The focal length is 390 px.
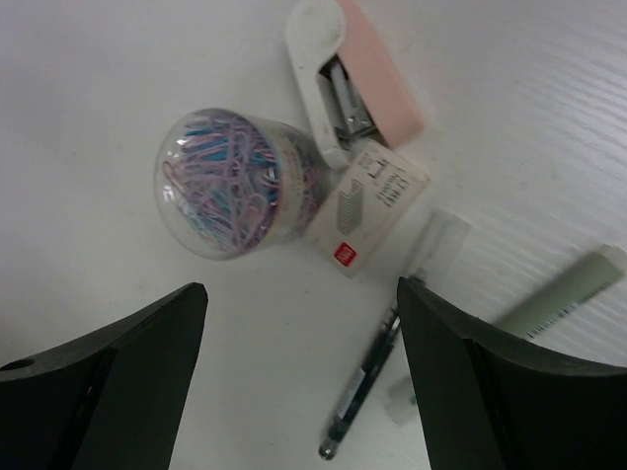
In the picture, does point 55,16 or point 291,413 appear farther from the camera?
point 55,16

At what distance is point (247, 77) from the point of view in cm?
19.1

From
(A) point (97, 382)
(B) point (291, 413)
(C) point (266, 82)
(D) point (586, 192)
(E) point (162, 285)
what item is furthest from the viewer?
(E) point (162, 285)

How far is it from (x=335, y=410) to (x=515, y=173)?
14.1 centimetres

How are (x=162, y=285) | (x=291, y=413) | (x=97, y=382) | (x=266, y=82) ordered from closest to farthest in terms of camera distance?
1. (x=97, y=382)
2. (x=266, y=82)
3. (x=291, y=413)
4. (x=162, y=285)

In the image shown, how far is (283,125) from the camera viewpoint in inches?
6.68

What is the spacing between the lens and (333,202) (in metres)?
0.17

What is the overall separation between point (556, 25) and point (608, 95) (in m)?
0.03

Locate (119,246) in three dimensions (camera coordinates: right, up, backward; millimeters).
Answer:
(-121, -7, -242)

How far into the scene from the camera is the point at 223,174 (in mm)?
149

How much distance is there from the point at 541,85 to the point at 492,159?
3.1cm

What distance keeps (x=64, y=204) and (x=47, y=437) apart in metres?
0.24

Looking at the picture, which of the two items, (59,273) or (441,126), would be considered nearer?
(441,126)

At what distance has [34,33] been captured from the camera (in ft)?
0.80

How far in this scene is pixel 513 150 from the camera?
151 millimetres

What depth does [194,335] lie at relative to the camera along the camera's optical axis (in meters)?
0.14

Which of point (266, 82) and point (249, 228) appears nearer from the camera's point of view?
point (249, 228)

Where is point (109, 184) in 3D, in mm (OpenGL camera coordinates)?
(-125, 31, -238)

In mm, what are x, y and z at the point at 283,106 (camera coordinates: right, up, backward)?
(-14, 61, -186)

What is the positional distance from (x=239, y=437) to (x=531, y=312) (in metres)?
0.17

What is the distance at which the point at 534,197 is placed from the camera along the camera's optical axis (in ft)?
0.49

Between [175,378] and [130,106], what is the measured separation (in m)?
0.17

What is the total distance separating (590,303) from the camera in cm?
14.8
